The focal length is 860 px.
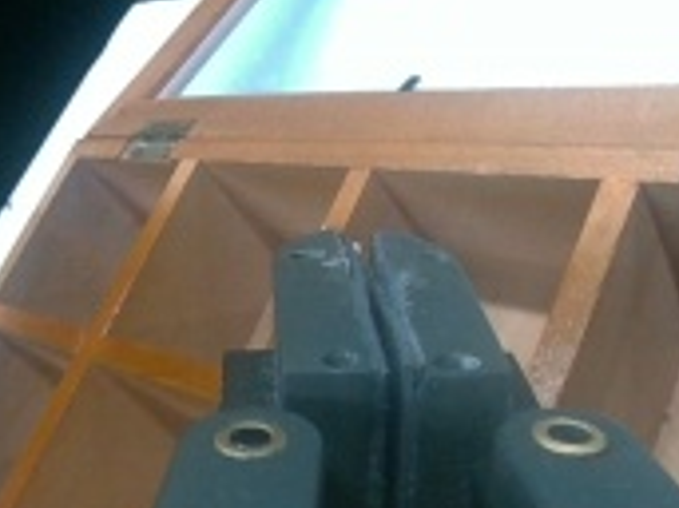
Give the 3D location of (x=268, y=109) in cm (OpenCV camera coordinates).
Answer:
(-2.0, -4.0, 24.3)

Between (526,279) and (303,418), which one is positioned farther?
(526,279)

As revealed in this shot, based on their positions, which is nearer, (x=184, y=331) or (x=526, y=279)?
(x=526, y=279)

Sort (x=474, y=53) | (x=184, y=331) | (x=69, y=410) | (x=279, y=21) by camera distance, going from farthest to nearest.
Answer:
(x=279, y=21) → (x=474, y=53) → (x=184, y=331) → (x=69, y=410)

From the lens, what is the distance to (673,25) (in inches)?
9.79

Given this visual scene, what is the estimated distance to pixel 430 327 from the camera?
95 millimetres

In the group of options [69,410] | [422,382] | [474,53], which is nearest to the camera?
[422,382]

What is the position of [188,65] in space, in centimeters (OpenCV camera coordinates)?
(-5.2, -6.4, 29.7)

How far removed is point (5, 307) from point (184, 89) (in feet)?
0.309

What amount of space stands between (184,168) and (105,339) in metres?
0.054

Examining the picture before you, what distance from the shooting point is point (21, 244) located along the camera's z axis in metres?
0.271

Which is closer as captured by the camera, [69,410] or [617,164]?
[617,164]

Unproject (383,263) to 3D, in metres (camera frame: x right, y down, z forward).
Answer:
(0.006, 0.002, 0.120)

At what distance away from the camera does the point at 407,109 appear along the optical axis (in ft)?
0.694

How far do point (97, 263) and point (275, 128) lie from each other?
8.7 centimetres

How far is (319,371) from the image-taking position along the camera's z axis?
8.6cm

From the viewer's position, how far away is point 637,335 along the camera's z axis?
169mm

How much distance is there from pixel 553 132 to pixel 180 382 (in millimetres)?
98

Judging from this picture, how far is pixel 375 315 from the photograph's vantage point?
0.340 feet

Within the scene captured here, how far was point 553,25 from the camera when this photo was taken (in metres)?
0.272

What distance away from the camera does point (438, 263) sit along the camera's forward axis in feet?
0.387
